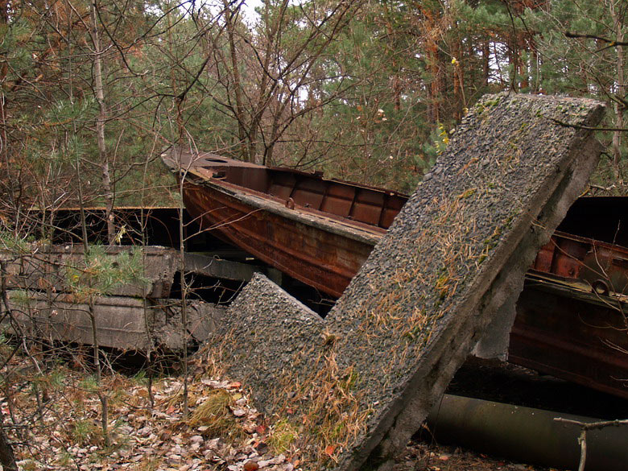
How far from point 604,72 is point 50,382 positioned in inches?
470

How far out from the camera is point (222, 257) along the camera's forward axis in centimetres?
911

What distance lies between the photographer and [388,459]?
4158 millimetres

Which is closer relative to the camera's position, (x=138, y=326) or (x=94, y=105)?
(x=94, y=105)

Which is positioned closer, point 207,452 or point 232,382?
point 207,452

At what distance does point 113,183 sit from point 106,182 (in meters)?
0.17

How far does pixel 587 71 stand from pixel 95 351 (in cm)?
583

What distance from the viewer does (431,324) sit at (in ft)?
14.0

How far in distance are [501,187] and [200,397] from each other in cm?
302

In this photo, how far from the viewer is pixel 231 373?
609 centimetres

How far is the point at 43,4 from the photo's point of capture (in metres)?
8.10

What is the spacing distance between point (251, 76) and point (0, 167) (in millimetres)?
15748

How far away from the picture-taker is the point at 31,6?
17.7 feet

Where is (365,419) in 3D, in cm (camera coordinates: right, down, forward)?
(32, 112, 417)

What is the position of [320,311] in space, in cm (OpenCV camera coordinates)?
(9, 98, 892)

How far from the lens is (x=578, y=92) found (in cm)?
1173

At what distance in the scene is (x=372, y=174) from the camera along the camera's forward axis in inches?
644

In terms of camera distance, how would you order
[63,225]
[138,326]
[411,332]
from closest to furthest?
[411,332]
[138,326]
[63,225]

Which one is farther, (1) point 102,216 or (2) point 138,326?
(1) point 102,216

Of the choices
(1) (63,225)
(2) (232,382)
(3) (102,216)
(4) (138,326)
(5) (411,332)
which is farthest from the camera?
(1) (63,225)

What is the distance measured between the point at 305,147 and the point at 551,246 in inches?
278

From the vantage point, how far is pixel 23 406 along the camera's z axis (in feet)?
15.0

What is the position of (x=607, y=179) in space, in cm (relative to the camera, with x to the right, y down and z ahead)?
(531, -101, 1212)
